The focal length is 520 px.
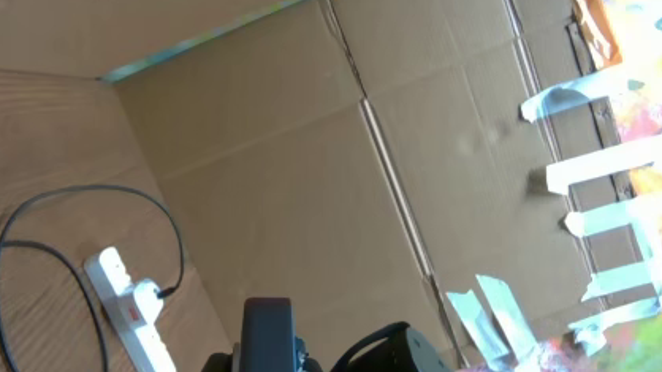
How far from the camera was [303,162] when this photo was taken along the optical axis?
1.013 m

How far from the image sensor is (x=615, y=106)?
103.4 cm

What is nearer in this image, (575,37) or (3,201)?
(3,201)

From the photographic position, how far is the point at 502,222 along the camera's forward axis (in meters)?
1.063

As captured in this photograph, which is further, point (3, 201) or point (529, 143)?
point (529, 143)

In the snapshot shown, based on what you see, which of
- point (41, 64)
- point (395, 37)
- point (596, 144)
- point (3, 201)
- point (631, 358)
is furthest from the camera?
point (631, 358)

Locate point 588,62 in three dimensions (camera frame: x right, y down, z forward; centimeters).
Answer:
(47.1, -22.8, 101.4)

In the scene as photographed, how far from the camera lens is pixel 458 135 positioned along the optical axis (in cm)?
102.5

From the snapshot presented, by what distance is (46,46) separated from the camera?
0.593 metres

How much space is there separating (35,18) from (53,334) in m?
0.325

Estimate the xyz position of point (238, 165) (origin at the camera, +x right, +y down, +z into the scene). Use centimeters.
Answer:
(-18.5, -4.0, 100.5)

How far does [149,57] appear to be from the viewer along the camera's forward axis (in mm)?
906

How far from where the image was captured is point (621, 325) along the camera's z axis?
112.4cm

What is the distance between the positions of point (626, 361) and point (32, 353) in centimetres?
115.0

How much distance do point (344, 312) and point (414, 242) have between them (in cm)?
20.3

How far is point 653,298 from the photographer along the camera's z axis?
3.663ft

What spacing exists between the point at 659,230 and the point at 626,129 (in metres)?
0.220

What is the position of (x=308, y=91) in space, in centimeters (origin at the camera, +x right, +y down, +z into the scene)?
(-4.7, -18.1, 99.1)

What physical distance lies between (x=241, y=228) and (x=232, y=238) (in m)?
0.028

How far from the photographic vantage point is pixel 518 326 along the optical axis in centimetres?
110.8

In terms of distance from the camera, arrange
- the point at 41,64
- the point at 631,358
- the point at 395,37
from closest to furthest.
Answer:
the point at 41,64 → the point at 395,37 → the point at 631,358

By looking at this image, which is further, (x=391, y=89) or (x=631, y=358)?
(x=631, y=358)

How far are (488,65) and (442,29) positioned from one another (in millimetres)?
110
